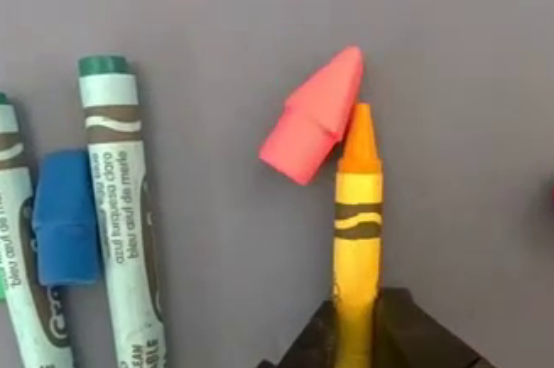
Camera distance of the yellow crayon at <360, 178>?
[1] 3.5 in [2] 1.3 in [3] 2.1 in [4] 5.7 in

[1] 3.5 in

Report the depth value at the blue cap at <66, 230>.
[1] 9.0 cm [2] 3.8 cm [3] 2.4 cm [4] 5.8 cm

[1] 9.0 cm

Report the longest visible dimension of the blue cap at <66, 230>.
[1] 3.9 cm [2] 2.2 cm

[2] 2.2 cm

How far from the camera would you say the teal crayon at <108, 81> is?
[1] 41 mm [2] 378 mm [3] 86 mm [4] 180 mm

[3] 86 mm

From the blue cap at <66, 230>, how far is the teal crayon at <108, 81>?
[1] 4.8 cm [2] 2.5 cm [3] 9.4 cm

[2] 2.5 cm

